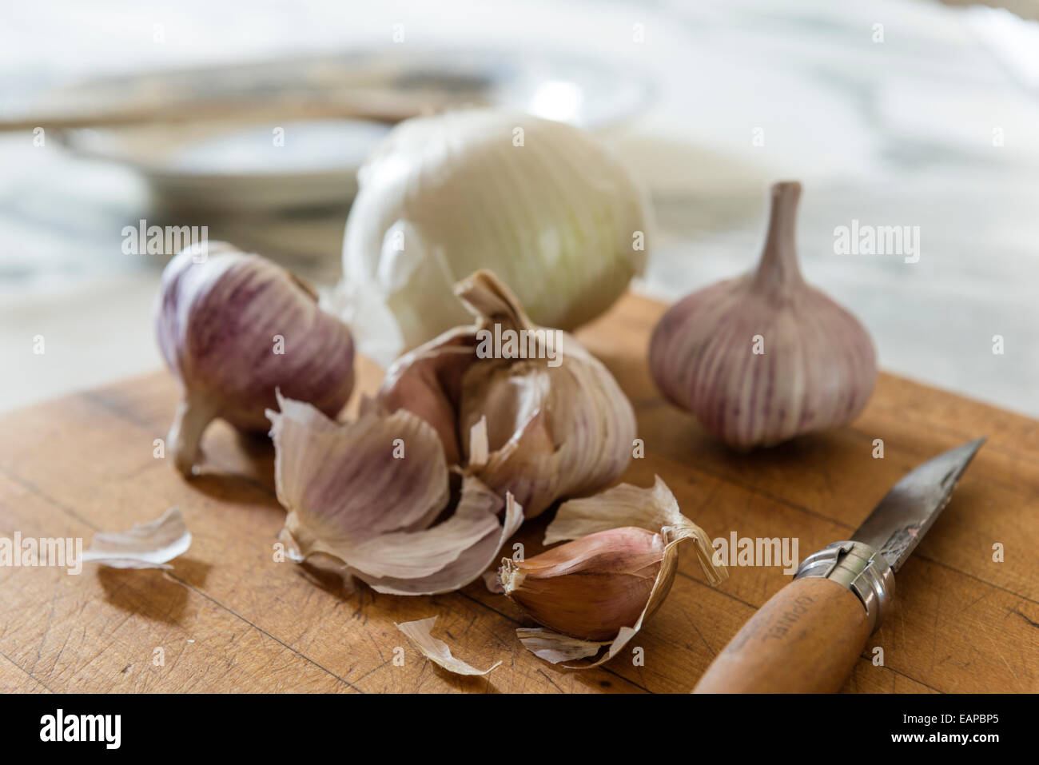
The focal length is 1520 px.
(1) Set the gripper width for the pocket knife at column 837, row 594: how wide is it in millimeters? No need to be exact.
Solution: 21 mm
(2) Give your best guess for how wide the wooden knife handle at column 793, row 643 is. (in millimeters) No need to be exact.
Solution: 21 mm
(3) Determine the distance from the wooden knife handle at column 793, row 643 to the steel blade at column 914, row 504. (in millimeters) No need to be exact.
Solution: 82 mm
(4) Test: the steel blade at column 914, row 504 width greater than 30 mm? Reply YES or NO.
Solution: NO
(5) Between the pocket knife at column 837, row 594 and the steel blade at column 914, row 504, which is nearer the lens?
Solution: the pocket knife
